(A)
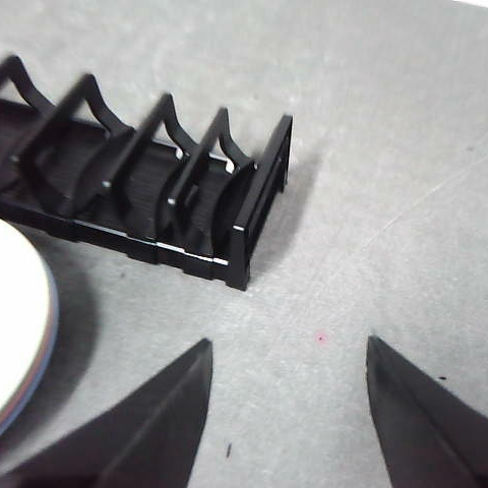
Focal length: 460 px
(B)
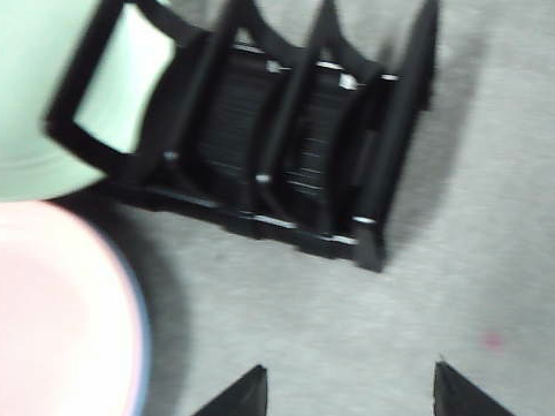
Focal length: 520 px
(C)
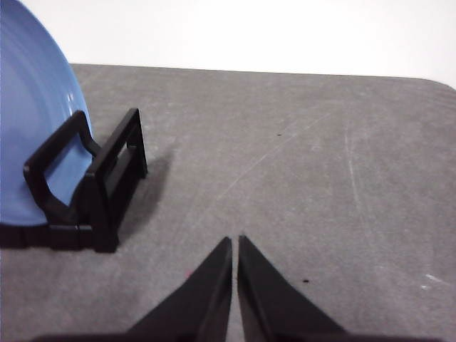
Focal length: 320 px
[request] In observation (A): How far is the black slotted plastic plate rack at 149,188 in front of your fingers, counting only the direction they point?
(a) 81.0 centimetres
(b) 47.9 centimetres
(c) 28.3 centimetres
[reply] c
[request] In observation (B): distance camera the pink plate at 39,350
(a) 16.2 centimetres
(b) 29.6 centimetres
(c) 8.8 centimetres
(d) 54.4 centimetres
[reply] b
